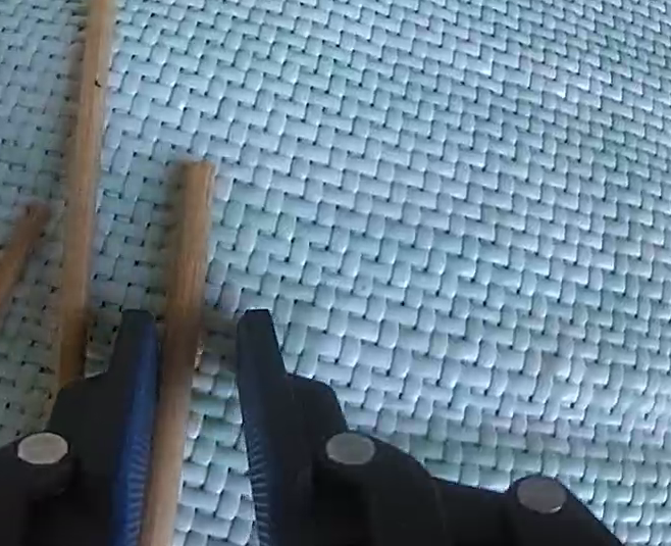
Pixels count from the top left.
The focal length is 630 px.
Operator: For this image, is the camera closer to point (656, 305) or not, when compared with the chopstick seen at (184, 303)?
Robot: No
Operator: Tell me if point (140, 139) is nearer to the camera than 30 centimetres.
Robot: Yes
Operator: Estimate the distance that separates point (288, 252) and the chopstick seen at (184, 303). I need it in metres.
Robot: 0.025
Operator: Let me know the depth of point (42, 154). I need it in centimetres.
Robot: 13.1
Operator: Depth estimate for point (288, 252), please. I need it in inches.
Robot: 5.4
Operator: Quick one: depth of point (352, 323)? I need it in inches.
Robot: 5.3
